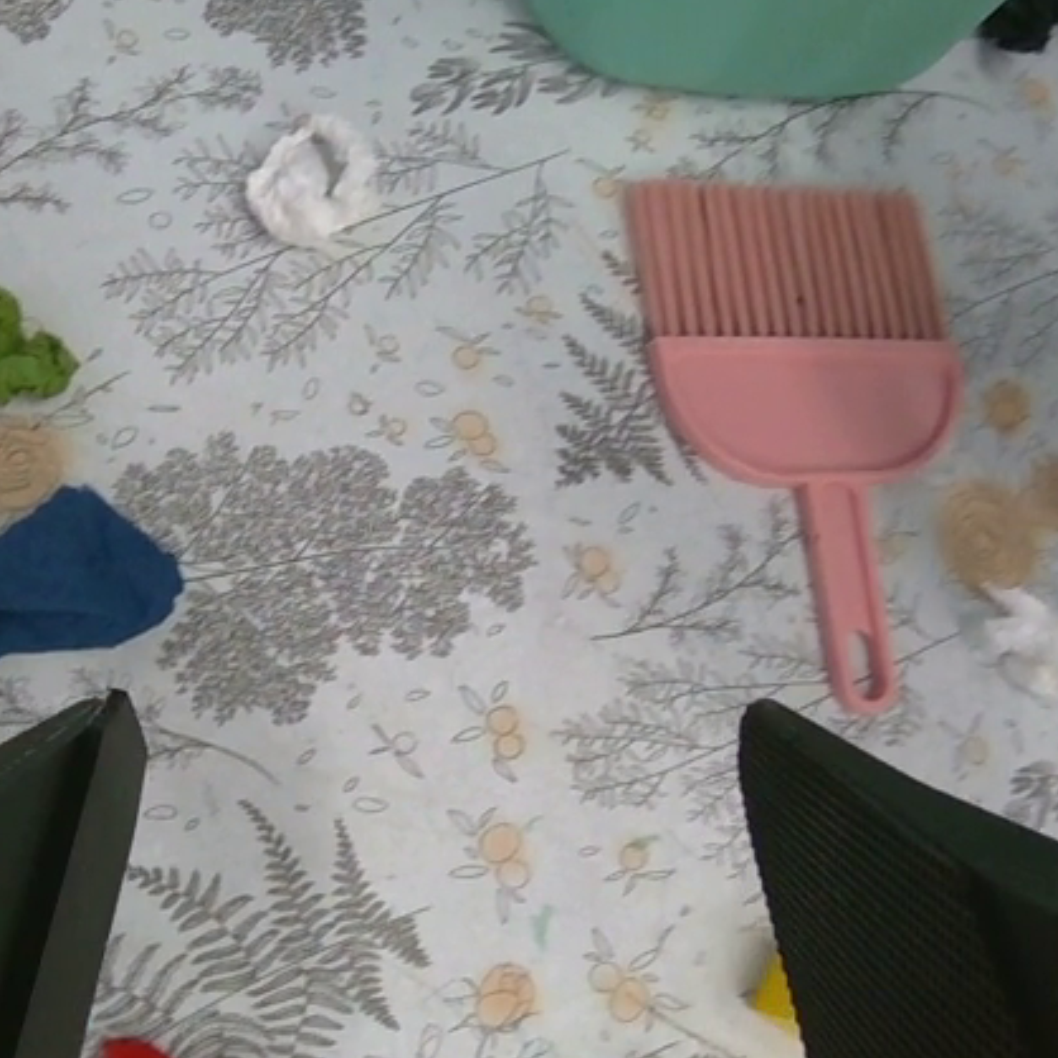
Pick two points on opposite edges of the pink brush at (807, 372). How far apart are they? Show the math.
True size ≈ 19.4 cm
Opposite edges: (778, 188), (862, 712)
Apparent size = √((862 − 778)² + (712 − 188)²) = 531 px
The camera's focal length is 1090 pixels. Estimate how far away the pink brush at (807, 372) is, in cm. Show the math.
Distance from the camera = focal length × true size ÷ apparent size = 1090 × 19.4 ÷ 531 = 39.8 cm
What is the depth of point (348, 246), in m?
0.362
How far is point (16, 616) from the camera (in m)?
0.299
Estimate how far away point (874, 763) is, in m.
0.114
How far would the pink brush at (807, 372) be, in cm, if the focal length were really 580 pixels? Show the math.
Distance from the camera = focal length × true size ÷ apparent size = 580 × 19.4 ÷ 531 = 21.2 cm
